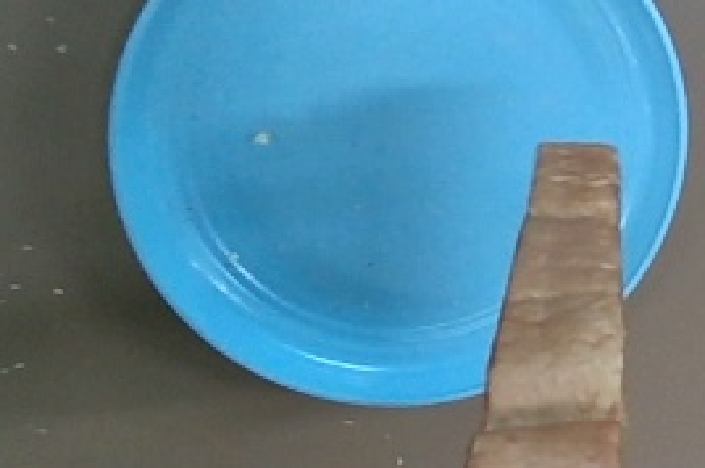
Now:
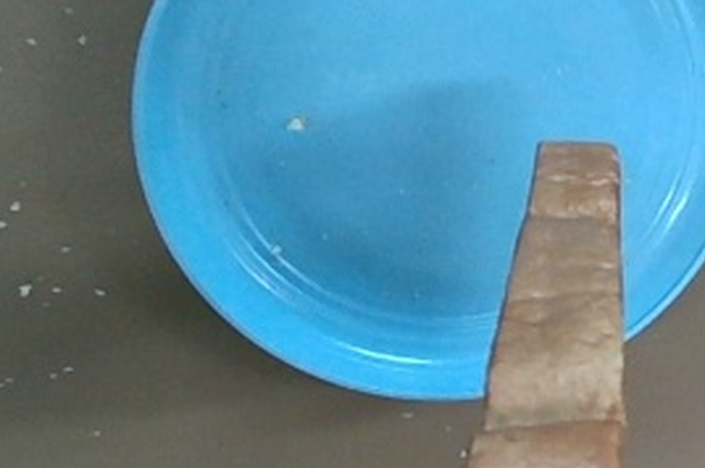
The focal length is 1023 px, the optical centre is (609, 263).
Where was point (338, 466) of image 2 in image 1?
out of view
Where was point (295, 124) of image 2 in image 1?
[262, 139]
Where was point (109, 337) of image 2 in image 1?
[63, 336]
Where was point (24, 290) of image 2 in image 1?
out of view
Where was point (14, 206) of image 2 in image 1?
out of view
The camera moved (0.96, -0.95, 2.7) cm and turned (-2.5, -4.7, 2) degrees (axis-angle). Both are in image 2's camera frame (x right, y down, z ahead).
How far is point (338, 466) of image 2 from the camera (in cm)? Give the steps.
Match in image 1: out of view, so can't triangulate
Depth by eye: about 40.4 cm
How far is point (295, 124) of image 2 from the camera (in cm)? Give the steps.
Match in image 1: (262, 139)
Lens distortion: small
Corrected for the turn = (262, 139) rotated by (2.5, 4.7, -2) degrees = (347, 108)
Disparity in x = 347 - 295 = 52 px
Pixels from centre = 347 - 609 = -262 px
Depth = (focal length * move right - pixels from centre * move ahead) / disparity = (1023 * 0.96 - (-262) * 2.7) / 52 = (982.08 - (-707.4)) / 52 = 1689.48 / 52 = 32.5 cm
